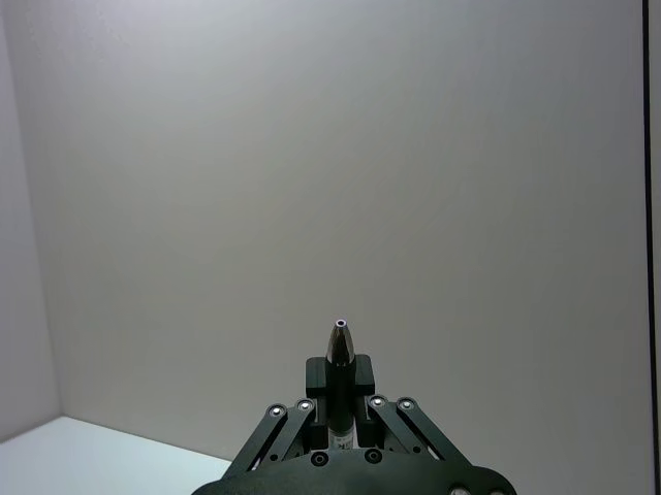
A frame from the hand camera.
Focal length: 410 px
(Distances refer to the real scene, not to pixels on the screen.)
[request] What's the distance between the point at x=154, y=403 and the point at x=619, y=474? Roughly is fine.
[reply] 0.64 m
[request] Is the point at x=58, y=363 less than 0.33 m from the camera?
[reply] nope
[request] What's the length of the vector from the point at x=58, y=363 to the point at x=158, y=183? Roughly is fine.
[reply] 0.45 m
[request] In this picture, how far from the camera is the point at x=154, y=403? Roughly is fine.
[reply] 0.67 m
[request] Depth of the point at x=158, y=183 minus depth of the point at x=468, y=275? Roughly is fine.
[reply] 0.18 m
